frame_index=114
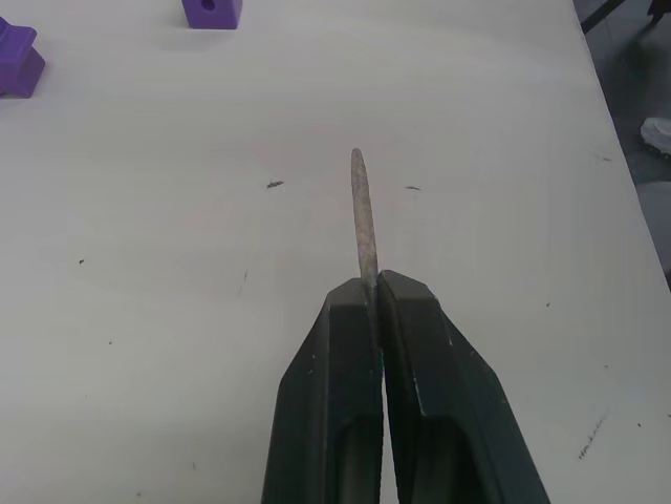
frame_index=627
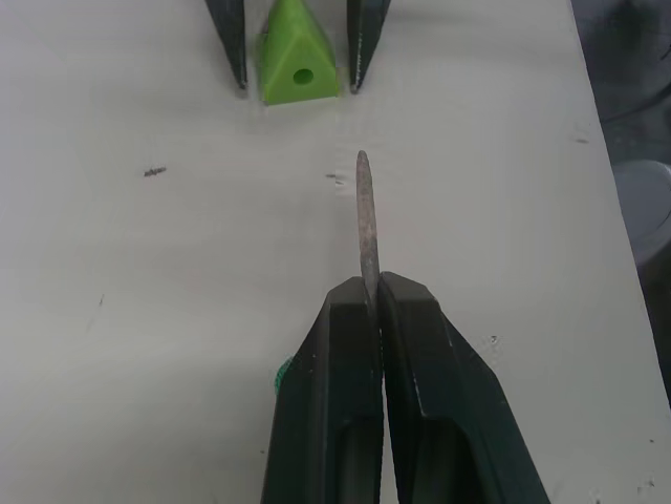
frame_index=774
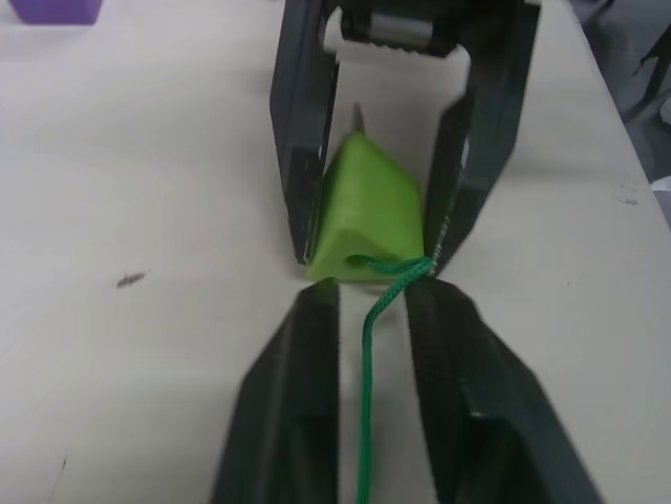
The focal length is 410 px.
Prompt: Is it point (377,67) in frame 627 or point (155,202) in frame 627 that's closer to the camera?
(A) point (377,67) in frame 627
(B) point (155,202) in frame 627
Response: B

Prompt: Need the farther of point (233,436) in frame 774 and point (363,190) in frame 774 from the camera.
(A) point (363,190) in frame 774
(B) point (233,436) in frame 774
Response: A

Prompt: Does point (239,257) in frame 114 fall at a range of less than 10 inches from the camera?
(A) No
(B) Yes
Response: B

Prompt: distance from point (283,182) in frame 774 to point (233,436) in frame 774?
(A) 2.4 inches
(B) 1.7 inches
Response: A

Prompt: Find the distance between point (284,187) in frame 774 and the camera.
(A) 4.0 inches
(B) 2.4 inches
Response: A

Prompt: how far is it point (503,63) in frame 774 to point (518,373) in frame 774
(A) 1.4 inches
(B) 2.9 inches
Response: B

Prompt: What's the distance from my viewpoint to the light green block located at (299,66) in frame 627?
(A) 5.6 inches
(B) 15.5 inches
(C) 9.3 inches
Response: A

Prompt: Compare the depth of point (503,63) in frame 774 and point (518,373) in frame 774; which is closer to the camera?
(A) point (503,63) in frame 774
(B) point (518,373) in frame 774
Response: B

